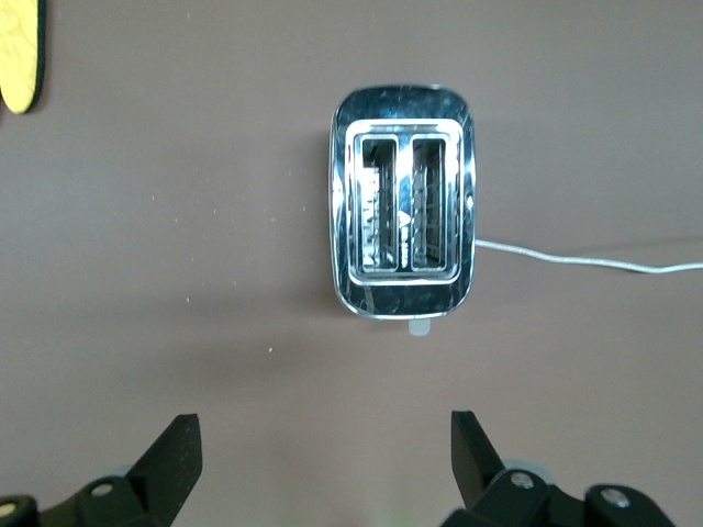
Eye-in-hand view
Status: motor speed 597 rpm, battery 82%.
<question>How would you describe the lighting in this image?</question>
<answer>The lighting is rather dim, with soft shadows on the surface and bright reflections on the shiny metal.</answer>
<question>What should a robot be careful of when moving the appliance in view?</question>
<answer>It should avoid snagging or pulling on the attached cord.</answer>
<question>Give the 3D distance separating the toaster @ x=403, y=221 and pixel x=358, y=339. Report lengths in cm.</question>
<answer>25.7 cm or so.</answer>
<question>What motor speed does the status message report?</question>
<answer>The reported motor speed is 597 rpm.</answer>
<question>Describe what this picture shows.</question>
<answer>A shiny two-slot toaster with a pale cord sits on a plain grey-brown surface, with black gripper fingers at the bottom and part of a yellow, dark-edged object in the top left corner.</answer>
<question>What's the camera depth reading for the toaster @ x=403, y=221, in cm?</question>
<answer>The depth is 44.8 cm.</answer>
<question>At what distance from the camera does pixel x=495, y=402 appear, in cm?</question>
<answer>Pixel x=495, y=402 sits about 66.0 cm away.</answer>
